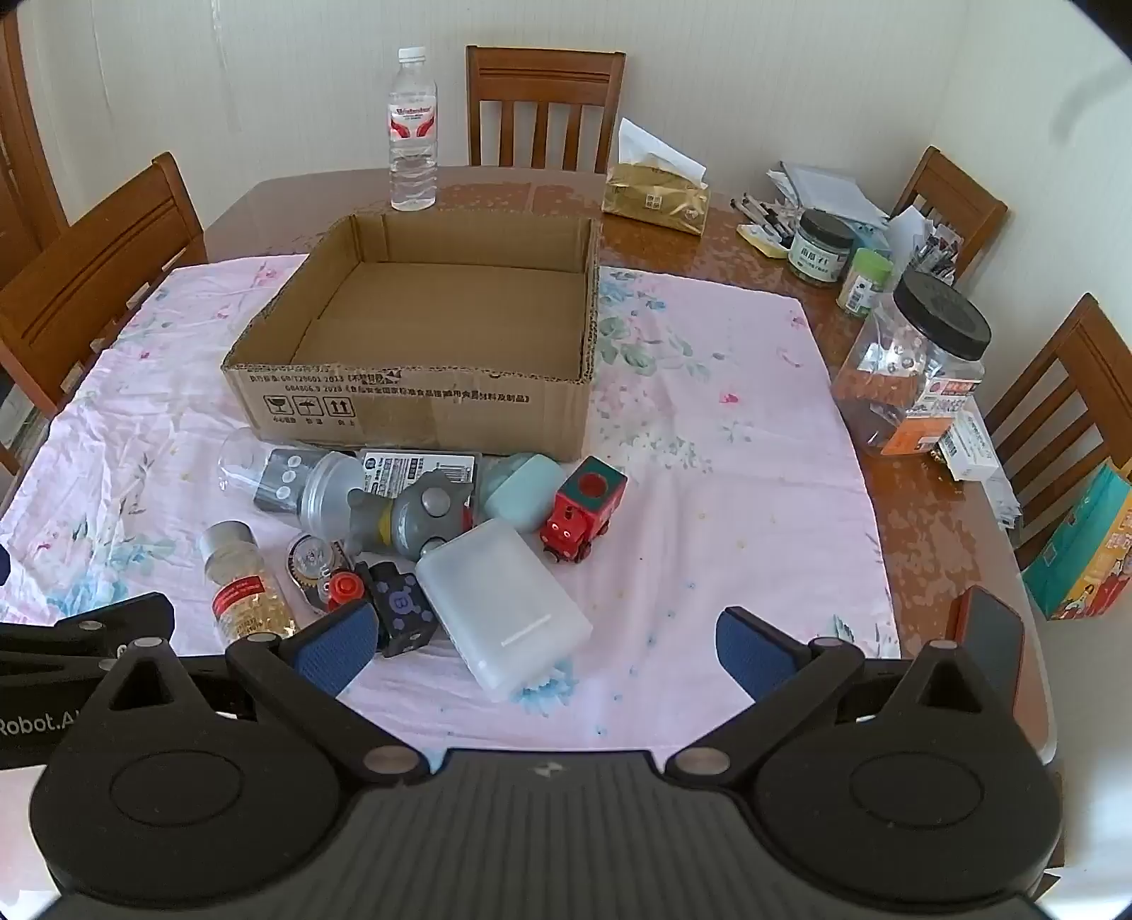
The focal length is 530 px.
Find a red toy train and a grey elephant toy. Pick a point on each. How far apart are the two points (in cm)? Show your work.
Red toy train: at (591, 493), depth ≈ 29.7 cm
Grey elephant toy: at (426, 515), depth ≈ 28.7 cm
Offset across the image ≈ 9.3 cm
Depth offset = 29.7 − 28.7 = 1.0 cm
Total distance = √(offset across the image² + depth offset²) = √(9.3² + 1.0²) = 9.4 cm
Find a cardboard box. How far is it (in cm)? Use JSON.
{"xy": [438, 330], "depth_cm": 42.1}
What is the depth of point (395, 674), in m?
0.274
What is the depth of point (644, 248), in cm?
56.1
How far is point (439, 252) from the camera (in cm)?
48.5
